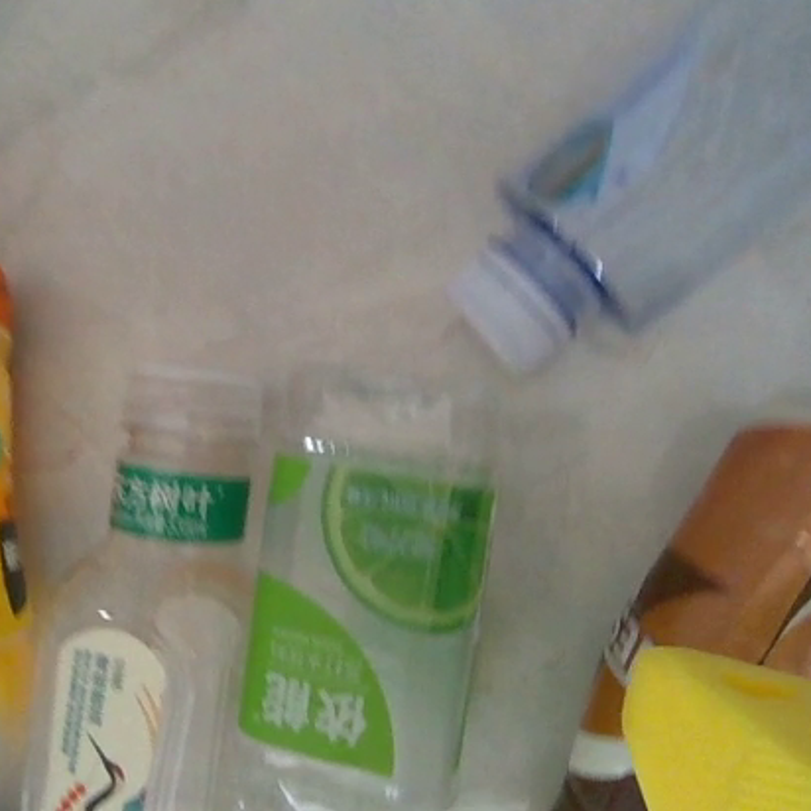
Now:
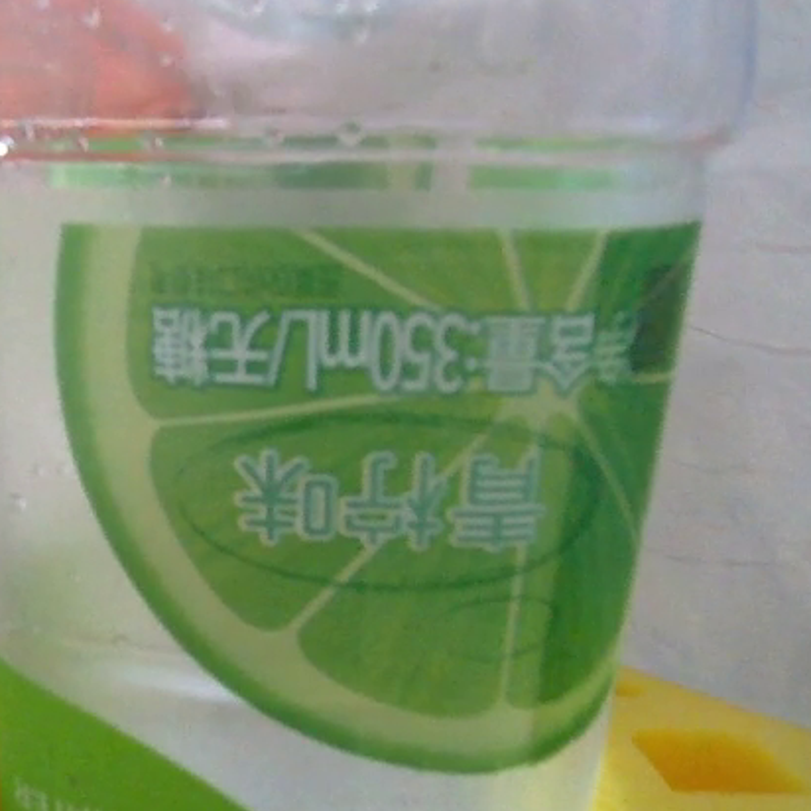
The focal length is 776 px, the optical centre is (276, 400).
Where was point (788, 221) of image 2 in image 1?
[407, 336]
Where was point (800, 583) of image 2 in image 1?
hidden
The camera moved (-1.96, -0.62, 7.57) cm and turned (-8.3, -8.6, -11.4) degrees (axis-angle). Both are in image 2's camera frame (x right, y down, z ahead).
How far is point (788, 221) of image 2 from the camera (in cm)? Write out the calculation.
Same point in image 1: (407, 336)
Lens distortion: small
Without the rotation = (407, 336) rotated by (8.3, 8.6, 11.4) degrees = (557, 258)
Disparity in x = 557 - 788 = -231 px
Pixels from centre = 557 - 276 = 281 px
Depth = (focal length * move right - pixels from centre * move ahead) / disparity = (776 * (-1.96) - 281 * 7.57) / (-231) = (-1520.96 - 2127.17) / (-231) = -3648.13 / (-231) = 15.8 cm
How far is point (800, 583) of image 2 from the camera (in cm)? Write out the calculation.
Same point in image 1: hidden, so can't triangulate
Depth ~ 15.2 cm
